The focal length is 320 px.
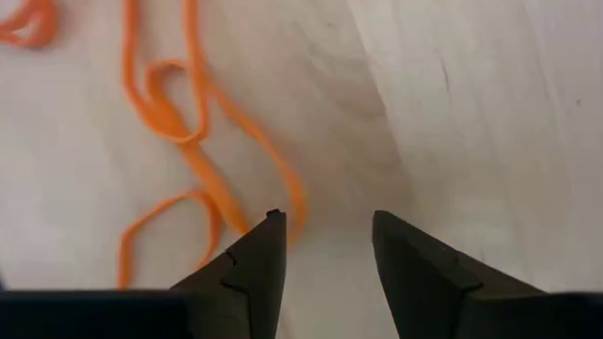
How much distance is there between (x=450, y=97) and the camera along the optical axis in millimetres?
111

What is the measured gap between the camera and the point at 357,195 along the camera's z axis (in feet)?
0.410

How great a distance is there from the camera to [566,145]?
107 mm

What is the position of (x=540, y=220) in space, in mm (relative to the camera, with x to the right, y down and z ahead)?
(85, 18, 114)

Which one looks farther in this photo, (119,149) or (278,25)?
(119,149)

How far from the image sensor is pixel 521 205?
115mm

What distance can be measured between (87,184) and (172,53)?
74 millimetres

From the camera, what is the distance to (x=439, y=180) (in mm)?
118

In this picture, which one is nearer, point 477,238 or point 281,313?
point 477,238

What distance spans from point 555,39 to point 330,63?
2.81 inches

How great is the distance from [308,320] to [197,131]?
0.094 meters

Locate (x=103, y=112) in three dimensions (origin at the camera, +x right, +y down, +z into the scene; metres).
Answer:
(-0.085, -0.024, 0.136)

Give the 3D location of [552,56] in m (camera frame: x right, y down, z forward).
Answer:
(0.080, -0.036, 0.102)

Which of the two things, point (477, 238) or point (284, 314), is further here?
point (284, 314)

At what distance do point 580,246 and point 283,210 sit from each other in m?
0.107

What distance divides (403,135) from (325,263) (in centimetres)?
6.1

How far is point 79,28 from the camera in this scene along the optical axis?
0.421ft

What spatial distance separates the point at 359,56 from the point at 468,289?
3.29 inches

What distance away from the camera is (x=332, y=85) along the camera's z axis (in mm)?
117

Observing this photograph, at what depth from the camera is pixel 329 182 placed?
0.124 meters

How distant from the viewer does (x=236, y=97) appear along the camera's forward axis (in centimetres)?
12.4
